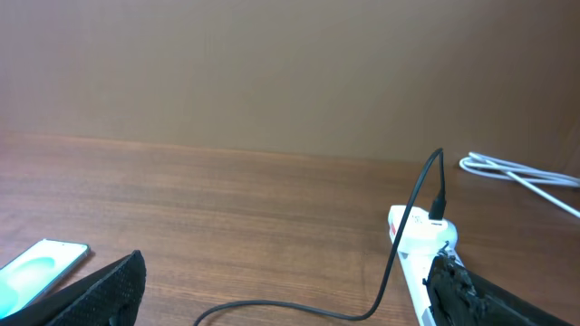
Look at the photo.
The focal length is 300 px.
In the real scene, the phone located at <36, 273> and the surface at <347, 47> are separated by 0.556m, point to point.
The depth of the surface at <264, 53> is 0.562m.
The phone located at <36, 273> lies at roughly 0.309m from the camera.
